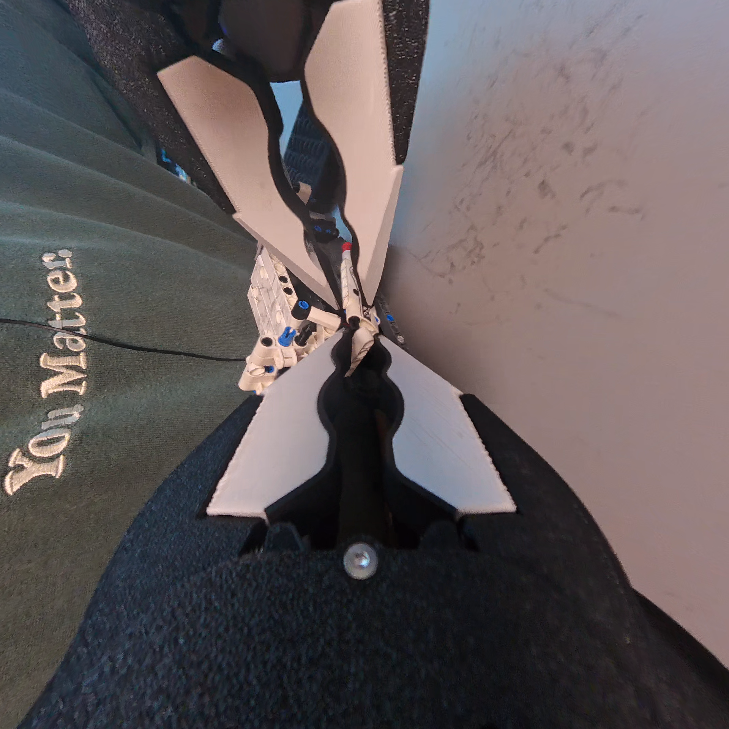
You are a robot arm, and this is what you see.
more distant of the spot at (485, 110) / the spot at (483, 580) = the spot at (485, 110)
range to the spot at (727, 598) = 0.08 metres
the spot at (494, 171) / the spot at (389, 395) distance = 0.12 metres
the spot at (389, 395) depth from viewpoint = 0.10 metres
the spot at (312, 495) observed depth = 0.07 metres
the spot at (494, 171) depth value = 0.14 metres
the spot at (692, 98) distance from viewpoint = 0.09 metres
